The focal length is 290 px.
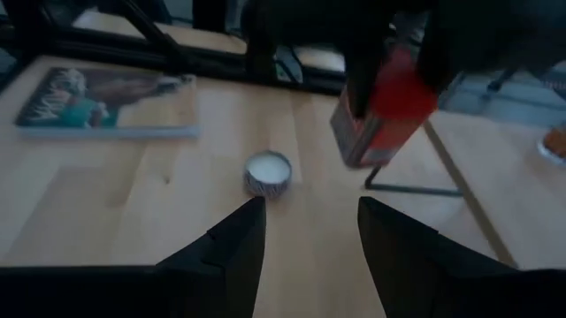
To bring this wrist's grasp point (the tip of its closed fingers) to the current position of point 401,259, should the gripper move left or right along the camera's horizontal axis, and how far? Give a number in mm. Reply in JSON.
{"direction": "right", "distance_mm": 19}

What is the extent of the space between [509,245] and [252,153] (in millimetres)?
312

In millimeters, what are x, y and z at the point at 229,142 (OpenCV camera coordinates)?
(-84, -26, 431)

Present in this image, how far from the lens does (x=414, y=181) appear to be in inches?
18.36

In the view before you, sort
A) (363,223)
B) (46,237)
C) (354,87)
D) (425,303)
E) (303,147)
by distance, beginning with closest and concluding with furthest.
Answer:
(425,303)
(363,223)
(354,87)
(46,237)
(303,147)

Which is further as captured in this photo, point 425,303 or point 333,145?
point 333,145

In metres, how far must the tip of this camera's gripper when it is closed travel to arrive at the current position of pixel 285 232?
0.25

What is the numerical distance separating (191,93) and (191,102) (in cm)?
2.7

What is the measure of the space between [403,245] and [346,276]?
0.28 metres

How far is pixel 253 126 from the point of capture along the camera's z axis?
0.47 metres

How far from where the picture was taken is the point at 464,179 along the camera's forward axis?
0.844 ft

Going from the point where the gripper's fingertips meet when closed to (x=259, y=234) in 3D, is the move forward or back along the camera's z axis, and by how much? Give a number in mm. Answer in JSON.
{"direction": "back", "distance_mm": 20}

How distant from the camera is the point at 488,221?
0.752 feet

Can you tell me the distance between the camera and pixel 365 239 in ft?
0.32

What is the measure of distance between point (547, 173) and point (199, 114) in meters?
0.45

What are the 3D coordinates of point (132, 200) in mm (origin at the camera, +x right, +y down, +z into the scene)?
(-178, 46, 331)

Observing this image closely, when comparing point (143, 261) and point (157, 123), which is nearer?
point (143, 261)

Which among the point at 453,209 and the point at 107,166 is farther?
the point at 453,209

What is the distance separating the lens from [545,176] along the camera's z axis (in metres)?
0.29

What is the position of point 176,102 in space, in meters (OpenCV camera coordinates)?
(-0.175, -0.093, 0.457)

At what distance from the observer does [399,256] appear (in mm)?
75

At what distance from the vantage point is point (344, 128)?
262mm

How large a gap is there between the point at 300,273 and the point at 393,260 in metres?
0.26

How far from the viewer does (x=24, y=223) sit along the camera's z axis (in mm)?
289

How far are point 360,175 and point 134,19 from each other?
1.404 ft

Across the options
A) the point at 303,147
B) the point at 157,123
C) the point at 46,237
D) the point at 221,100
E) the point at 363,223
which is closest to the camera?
the point at 363,223

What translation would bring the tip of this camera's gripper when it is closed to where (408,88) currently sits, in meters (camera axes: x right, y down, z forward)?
(0.075, -0.068, 0.090)
